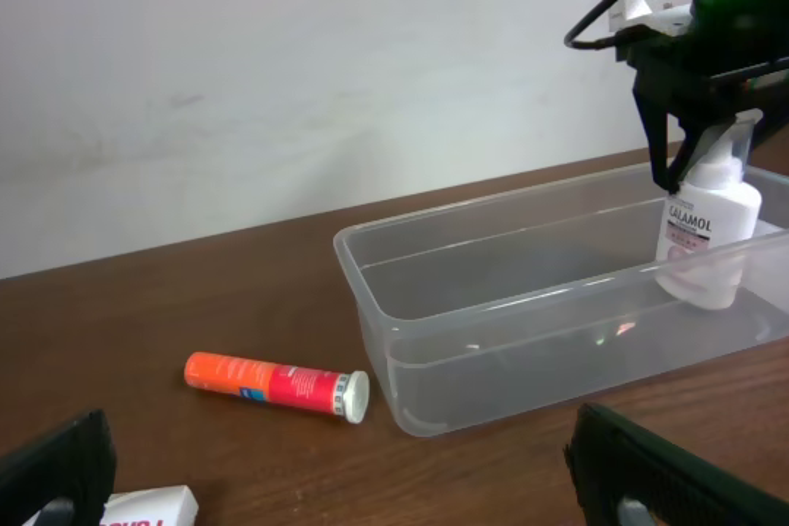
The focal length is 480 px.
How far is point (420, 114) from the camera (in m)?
0.62
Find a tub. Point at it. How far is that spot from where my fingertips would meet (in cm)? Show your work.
Where the fingertips would meet: at (341, 431), depth ≈ 9.5 cm
Tub: at (491, 358), depth ≈ 28.6 cm
Ahead = object depth − fingertip depth = 28.6 − 9.5 = 19.1 cm
Right of the fingertips ≈ 8.9 cm
Down from the fingertips ≈ 2.3 cm
Distance = √(ahead² + right² + down²) = √(19.1² + 8.9² + 2.3²) = 21.2 cm
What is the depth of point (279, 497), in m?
0.28
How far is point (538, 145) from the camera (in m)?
0.67
